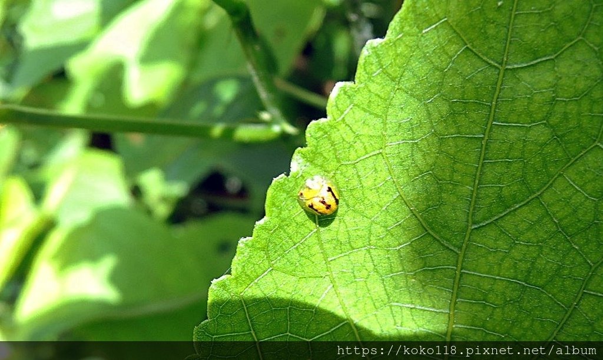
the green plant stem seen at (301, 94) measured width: 0.1 in.
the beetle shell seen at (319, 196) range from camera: 3.9 in.
